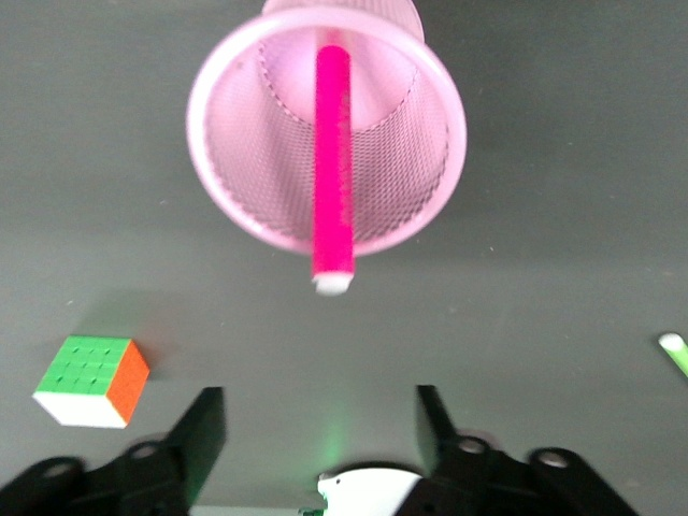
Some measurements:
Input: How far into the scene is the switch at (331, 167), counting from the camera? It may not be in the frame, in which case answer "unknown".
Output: unknown
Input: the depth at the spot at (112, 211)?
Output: It's about 0.280 metres away.
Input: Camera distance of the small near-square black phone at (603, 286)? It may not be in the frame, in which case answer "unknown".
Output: unknown
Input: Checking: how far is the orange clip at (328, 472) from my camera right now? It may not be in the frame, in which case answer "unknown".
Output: unknown
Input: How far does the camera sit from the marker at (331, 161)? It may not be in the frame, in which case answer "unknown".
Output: Somewhere near 0.153 metres.
